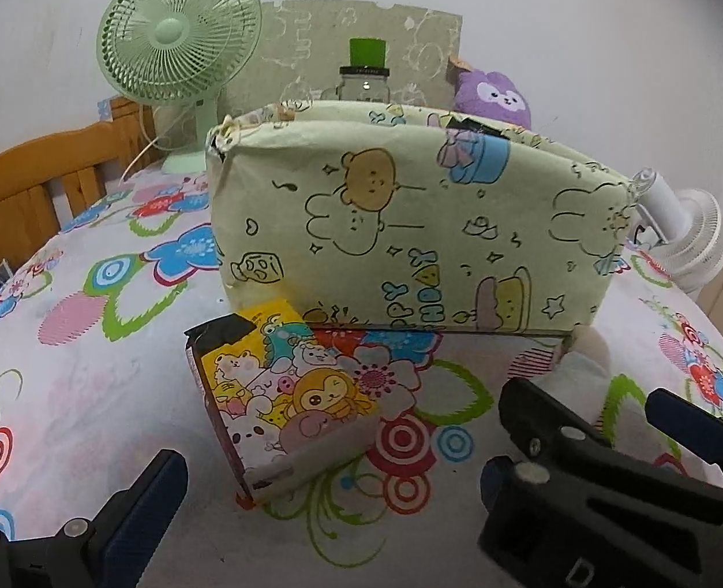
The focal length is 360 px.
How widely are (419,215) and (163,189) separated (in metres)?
0.380

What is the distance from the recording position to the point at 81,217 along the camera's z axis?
1.082 feet

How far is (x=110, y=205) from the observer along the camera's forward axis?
355mm

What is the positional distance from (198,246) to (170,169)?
29.7 centimetres

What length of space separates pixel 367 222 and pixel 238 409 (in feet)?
0.268

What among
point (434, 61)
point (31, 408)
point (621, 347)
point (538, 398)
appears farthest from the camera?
point (434, 61)

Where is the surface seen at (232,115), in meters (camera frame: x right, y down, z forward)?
(-0.224, -0.338, 0.565)

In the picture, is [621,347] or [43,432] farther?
[621,347]

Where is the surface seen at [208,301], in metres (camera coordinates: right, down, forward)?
(-0.087, 0.002, 0.192)

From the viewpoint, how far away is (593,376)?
13.9 cm

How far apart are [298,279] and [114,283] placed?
158 mm

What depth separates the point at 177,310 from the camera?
18.5 cm

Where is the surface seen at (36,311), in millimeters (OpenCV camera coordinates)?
(-236, 1, 179)

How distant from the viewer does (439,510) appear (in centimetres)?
10.3

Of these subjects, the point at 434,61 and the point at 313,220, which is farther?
the point at 434,61

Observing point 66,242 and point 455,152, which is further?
point 66,242

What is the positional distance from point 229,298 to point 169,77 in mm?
368

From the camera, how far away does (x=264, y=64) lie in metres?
0.521

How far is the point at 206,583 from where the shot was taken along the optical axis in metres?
0.074

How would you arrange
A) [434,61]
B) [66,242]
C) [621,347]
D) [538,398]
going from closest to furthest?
[538,398] < [621,347] < [66,242] < [434,61]

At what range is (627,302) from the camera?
0.229 m

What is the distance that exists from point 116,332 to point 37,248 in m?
0.777

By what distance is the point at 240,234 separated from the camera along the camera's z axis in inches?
5.20
